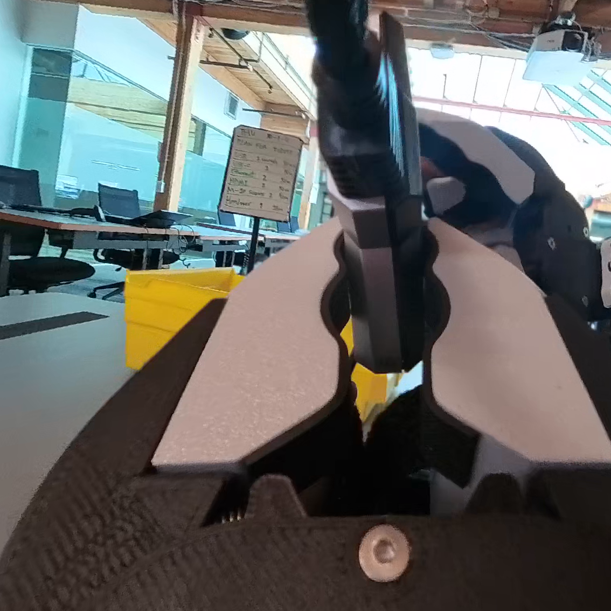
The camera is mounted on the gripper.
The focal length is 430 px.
Q1. Find the depth of the yellow bin at (174, 303). Answer in cm.
A1. 47.7 centimetres or so.

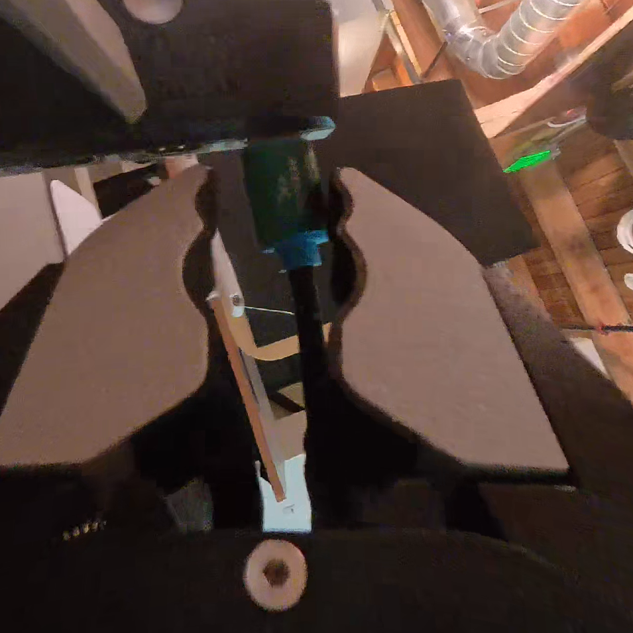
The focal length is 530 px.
Q2. Find the depth of the switch at (224, 53). Answer in cm.
A2. 12.1 centimetres or so.

